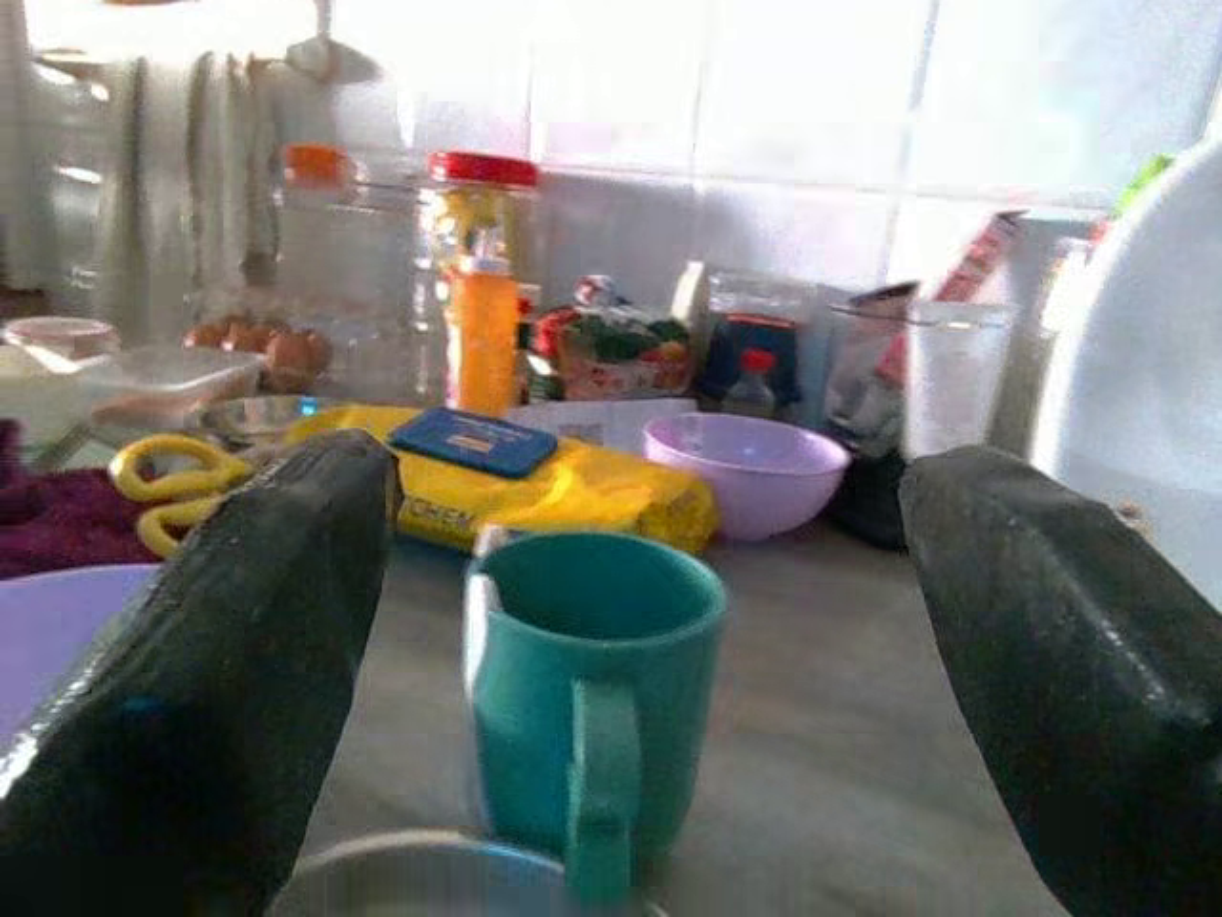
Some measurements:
(1) wondering how long the teal mug is
Use a full sentence.
Solution: End to end, the teal mug spans about 0.102 m.
(2) How wide is the teal mug, so I know how far to open the claw? Use a full sentence.
Solution: In reality, the teal mug is 0.071 m wide.
